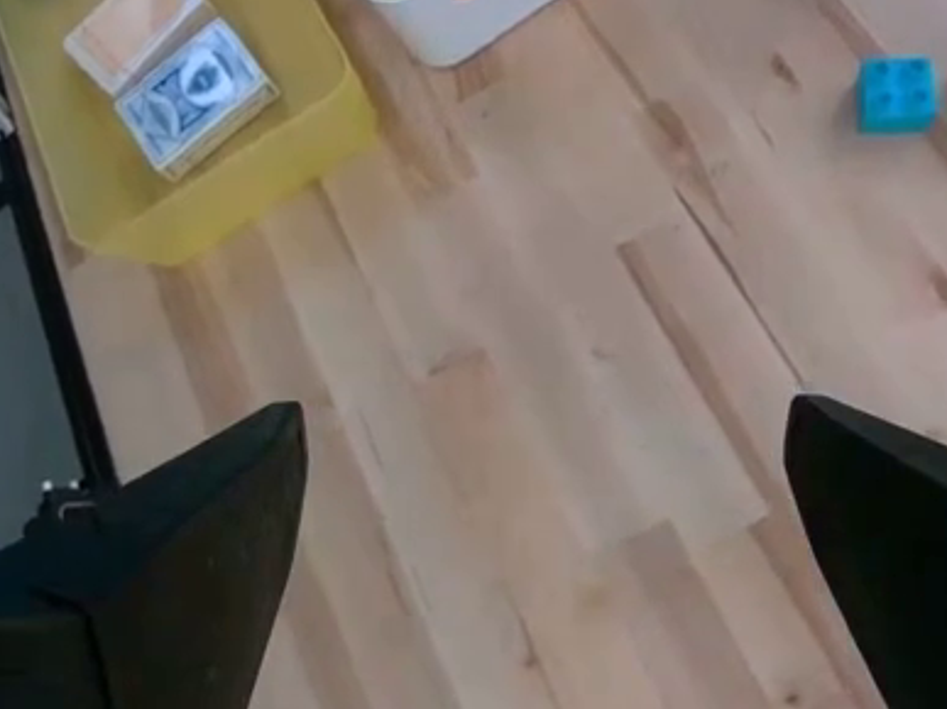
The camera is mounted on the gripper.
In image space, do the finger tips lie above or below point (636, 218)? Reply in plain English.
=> In the picture, the finger tips are below point (636, 218).
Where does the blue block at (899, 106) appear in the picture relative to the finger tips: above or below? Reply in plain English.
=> In the picture, the blue block at (899, 106) is above the finger tips.
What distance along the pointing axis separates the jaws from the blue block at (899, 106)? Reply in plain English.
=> 30.6 cm more.
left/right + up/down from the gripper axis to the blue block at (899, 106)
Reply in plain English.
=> 19.1 cm right and 1.1 cm up should do it.
